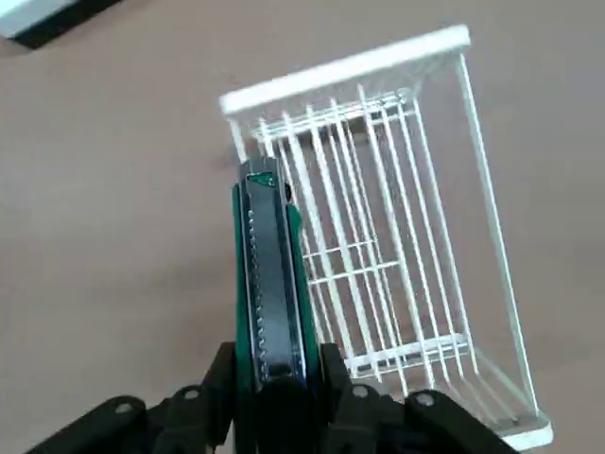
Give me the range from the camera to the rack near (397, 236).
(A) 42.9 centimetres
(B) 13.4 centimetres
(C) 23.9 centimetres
(A) 42.9 centimetres
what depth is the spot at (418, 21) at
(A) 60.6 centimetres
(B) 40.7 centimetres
(B) 40.7 centimetres
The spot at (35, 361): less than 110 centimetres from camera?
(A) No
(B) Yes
(B) Yes
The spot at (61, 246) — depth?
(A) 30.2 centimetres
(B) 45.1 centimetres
(B) 45.1 centimetres
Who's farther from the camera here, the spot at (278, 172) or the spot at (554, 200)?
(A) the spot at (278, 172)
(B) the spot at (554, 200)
(B) the spot at (554, 200)
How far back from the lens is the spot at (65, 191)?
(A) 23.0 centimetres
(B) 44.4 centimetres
(B) 44.4 centimetres
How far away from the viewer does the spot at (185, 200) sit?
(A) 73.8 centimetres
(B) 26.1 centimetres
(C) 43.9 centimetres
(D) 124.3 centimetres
(C) 43.9 centimetres
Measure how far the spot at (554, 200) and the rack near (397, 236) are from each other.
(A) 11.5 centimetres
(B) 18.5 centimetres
(B) 18.5 centimetres
